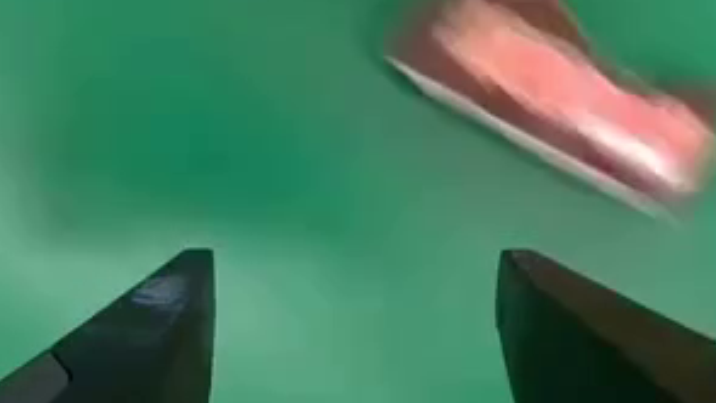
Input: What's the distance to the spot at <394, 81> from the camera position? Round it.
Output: 23 cm
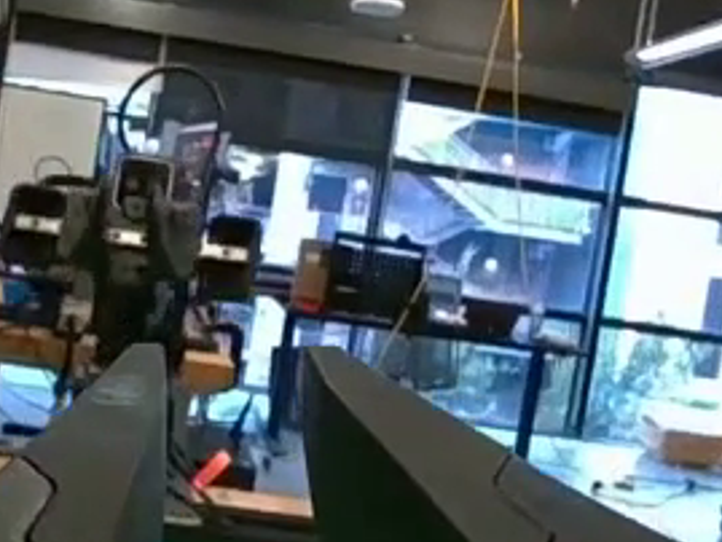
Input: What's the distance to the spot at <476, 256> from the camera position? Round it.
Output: 474 cm
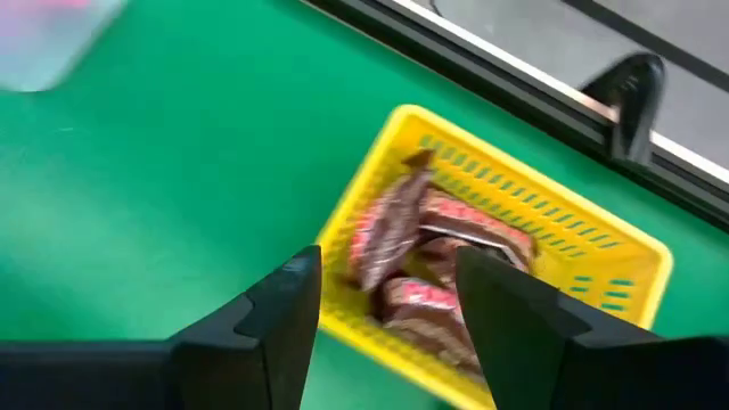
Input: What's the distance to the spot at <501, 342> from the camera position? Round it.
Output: 8 cm
